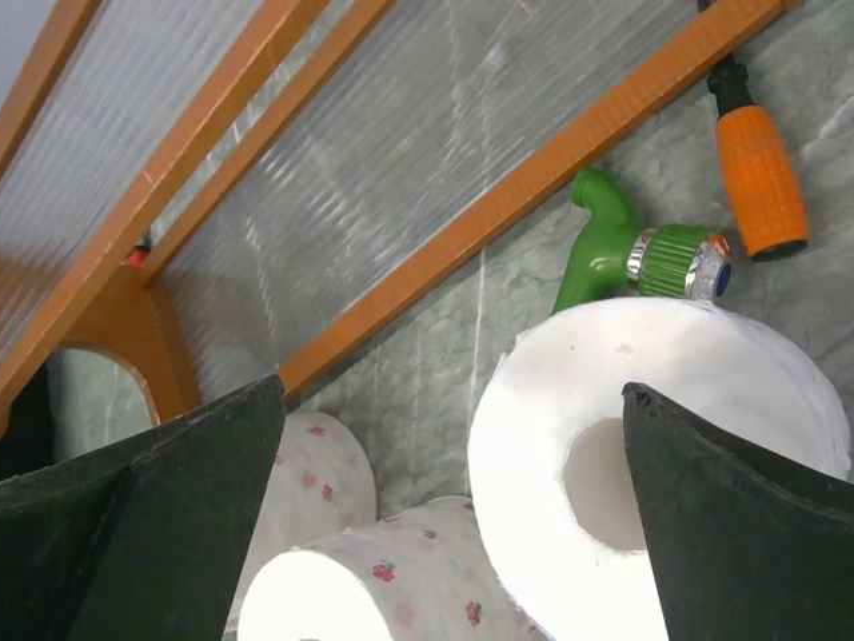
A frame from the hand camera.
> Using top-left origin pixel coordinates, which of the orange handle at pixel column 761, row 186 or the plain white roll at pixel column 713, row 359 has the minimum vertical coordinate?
the orange handle
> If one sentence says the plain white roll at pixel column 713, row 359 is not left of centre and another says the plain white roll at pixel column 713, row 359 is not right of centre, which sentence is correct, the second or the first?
the first
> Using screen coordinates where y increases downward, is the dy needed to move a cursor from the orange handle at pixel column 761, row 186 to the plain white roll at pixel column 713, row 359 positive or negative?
positive
